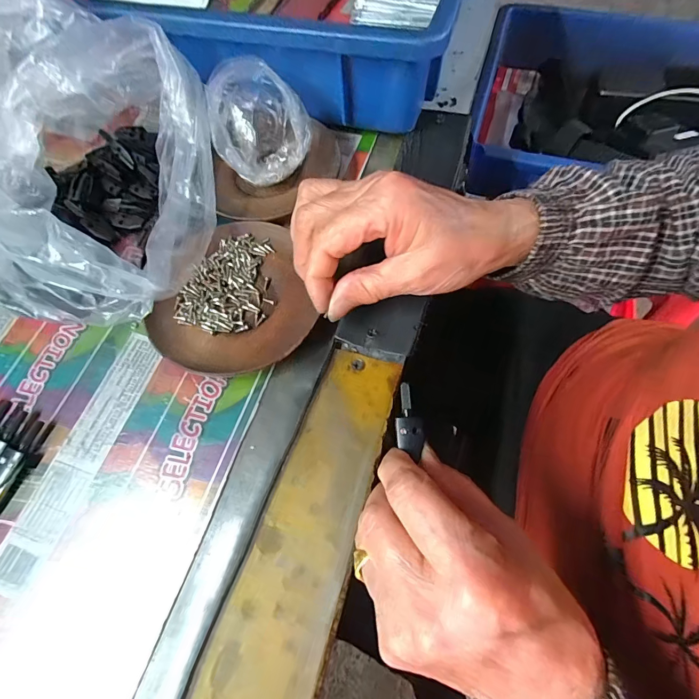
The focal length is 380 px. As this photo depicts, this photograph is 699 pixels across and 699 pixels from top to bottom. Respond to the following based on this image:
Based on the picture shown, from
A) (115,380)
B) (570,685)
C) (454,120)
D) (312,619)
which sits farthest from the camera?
(454,120)

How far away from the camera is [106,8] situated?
0.903 ft

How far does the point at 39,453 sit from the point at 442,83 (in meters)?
0.43

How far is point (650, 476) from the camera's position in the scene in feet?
0.71

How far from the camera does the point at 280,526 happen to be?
20.7cm

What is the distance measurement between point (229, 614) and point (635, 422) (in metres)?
0.26

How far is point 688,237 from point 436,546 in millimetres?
262

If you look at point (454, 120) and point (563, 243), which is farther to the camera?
point (454, 120)

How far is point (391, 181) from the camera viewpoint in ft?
0.60

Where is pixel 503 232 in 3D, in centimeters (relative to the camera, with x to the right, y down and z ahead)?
(8.5, -6.5, 21.2)

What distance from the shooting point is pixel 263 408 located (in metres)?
0.23

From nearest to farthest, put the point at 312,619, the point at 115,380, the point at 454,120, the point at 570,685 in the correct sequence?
the point at 570,685
the point at 312,619
the point at 115,380
the point at 454,120

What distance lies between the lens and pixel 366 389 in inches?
9.32

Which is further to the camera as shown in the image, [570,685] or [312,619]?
[312,619]

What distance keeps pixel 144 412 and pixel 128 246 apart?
0.13 metres

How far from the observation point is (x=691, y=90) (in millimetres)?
439

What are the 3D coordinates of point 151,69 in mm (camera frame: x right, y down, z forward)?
(-148, -210, 287)

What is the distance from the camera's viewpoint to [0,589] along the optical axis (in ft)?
0.66

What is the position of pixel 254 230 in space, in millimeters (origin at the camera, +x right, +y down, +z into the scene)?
(-68, -85, 274)

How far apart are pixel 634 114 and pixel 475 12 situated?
0.712 feet

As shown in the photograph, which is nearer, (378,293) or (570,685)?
(570,685)

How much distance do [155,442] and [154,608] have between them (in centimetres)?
8.5

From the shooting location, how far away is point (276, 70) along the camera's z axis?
11.32 inches
